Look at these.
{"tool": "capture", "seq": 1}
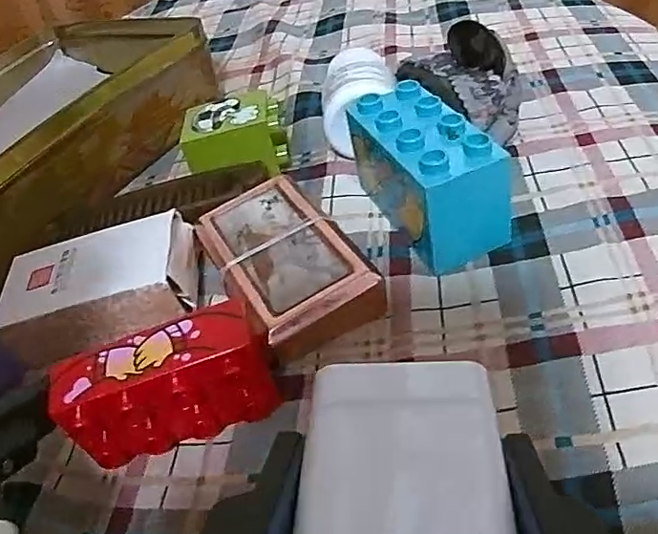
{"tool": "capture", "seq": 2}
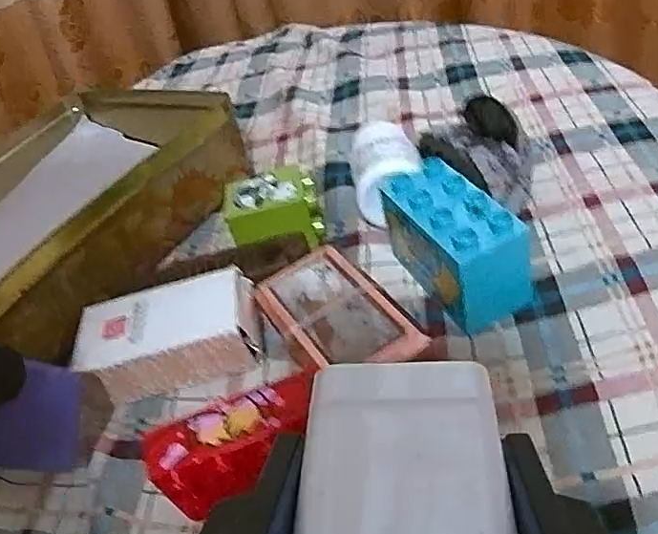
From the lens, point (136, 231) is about 288 millimeters away.
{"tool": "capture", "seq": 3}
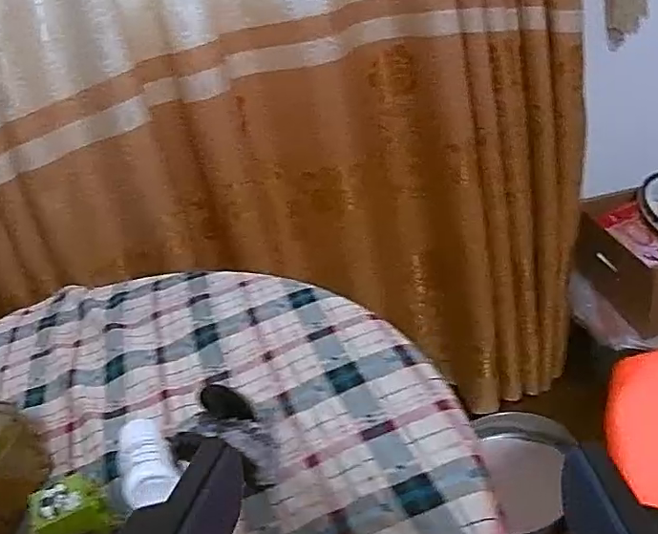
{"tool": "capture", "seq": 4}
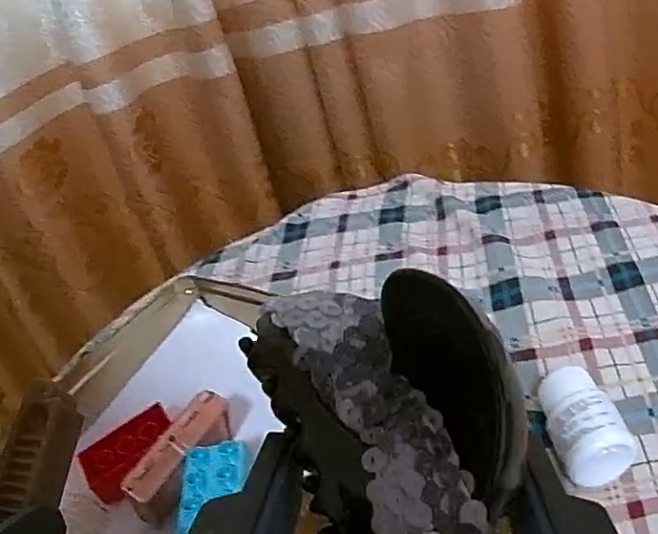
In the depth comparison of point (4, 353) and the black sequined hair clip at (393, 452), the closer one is the black sequined hair clip at (393, 452).
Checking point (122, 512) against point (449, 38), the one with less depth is point (122, 512).
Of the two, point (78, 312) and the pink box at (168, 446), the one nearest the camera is the pink box at (168, 446).
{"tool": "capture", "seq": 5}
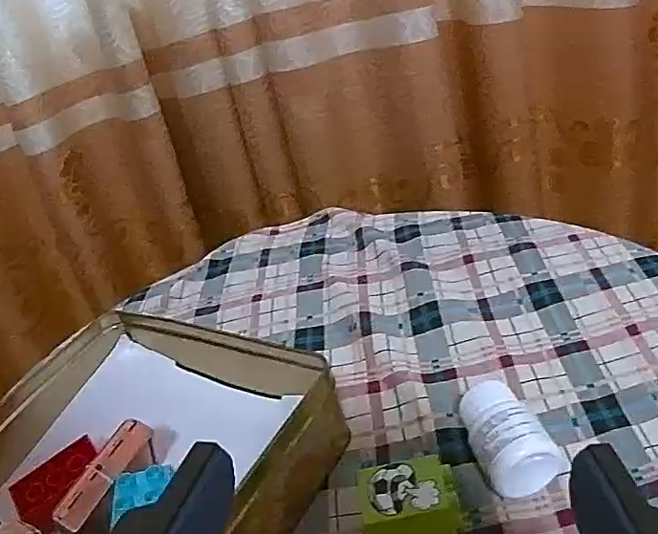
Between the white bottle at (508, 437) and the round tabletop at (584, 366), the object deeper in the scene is the round tabletop.
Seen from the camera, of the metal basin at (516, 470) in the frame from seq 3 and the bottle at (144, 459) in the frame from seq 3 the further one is the metal basin.
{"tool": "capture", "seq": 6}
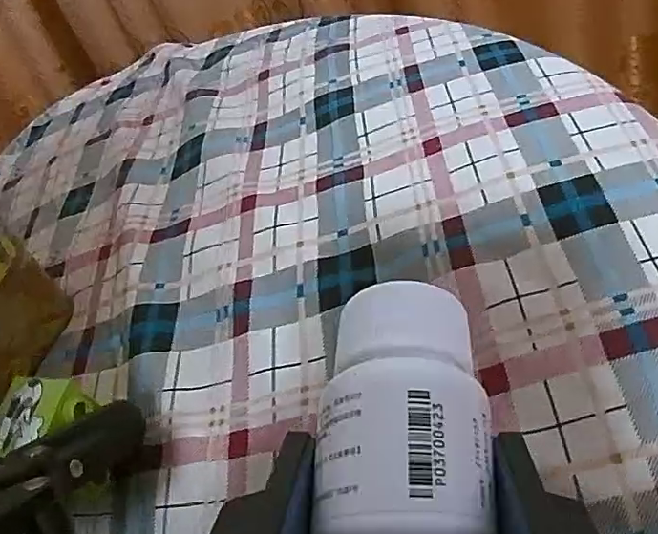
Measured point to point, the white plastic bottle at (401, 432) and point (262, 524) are 30 millimeters apart.
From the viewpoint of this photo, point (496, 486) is 101 millimeters away.
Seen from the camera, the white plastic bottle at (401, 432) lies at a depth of 101 millimeters.
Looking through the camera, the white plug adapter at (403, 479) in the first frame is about 97 millimeters away.
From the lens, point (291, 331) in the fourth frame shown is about 114 millimeters away.
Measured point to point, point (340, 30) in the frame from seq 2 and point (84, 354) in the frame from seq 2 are 388 millimeters apart.
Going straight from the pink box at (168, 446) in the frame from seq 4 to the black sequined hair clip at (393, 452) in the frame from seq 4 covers 209 millimeters.
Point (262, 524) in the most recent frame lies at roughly 87 millimeters from the camera.
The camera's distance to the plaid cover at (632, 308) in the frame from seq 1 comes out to 156 millimeters.
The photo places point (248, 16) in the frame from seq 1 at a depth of 402 millimeters.
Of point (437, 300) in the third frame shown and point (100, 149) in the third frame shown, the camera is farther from point (437, 300) in the third frame shown.
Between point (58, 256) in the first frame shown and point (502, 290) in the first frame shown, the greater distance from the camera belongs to point (58, 256) in the first frame shown.
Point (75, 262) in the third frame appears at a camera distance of 707 millimeters.
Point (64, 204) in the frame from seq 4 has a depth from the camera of 771 millimeters.
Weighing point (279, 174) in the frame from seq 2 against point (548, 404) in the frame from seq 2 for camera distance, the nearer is point (548, 404) in the frame from seq 2.
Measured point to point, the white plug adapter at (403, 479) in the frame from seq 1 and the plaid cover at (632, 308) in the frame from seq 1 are 100 millimeters apart.
